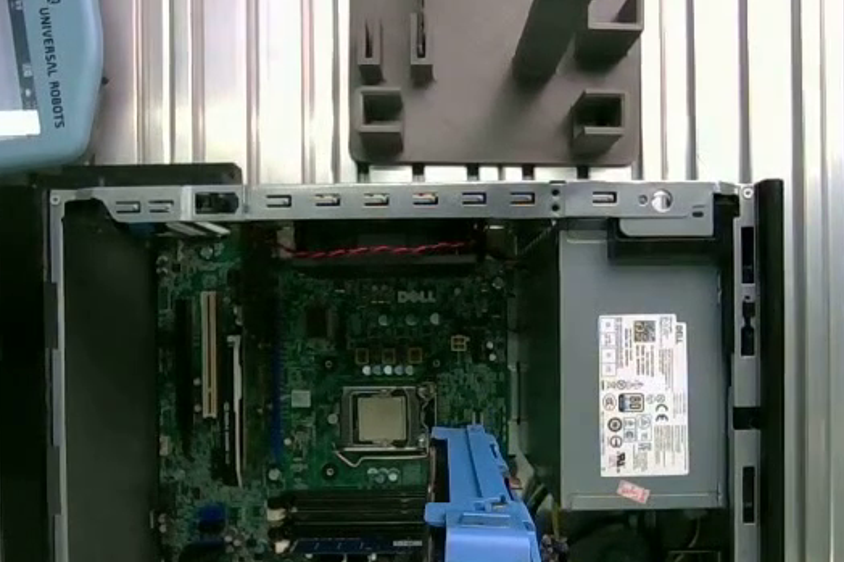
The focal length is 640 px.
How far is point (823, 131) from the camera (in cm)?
46.2
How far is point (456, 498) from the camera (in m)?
0.175
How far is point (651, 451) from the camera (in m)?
0.305
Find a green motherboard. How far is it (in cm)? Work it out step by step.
Pixel: (311, 374)
Edges: (160, 408), (509, 408)
Span in the image = 509 - 160 = 349 px
Physical span ≈ 24.3 cm
Depth = focal length · physical span / span in the image = 640 · 24.3 / 349 = 44.6 cm
